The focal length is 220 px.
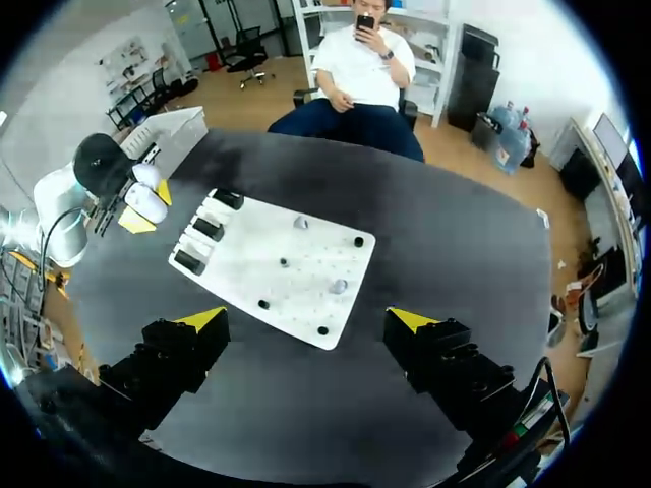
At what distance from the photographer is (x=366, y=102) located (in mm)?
823

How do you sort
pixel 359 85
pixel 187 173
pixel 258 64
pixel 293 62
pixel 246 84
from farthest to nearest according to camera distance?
pixel 293 62 > pixel 246 84 > pixel 258 64 > pixel 359 85 > pixel 187 173

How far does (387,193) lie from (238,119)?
84.68 inches

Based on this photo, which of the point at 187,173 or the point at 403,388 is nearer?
the point at 403,388

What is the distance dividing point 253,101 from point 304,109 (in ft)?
5.60

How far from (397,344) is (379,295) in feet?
0.56

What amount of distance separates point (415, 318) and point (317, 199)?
264 millimetres

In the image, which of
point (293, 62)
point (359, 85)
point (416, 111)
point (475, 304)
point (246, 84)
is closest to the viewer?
point (475, 304)

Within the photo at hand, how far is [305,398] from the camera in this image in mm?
204

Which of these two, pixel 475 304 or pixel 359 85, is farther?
pixel 359 85

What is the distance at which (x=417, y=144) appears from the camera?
27.92 inches

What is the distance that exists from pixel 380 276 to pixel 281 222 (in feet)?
0.52

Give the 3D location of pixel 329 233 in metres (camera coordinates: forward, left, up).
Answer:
(0.295, -0.021, 0.005)

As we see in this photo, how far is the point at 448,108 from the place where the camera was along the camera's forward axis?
1487 millimetres

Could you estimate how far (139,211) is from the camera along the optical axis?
14.4 centimetres

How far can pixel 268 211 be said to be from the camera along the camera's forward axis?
32.4 cm

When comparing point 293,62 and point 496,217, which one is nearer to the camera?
point 496,217

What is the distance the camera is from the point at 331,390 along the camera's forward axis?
20.6cm

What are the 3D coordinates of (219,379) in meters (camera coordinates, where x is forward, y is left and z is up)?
(0.222, 0.126, -0.192)

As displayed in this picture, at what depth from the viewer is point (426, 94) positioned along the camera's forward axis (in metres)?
1.33

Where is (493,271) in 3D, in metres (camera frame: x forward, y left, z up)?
(0.237, -0.271, -0.053)

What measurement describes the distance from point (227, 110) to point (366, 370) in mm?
2708

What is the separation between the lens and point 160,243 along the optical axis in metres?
0.34
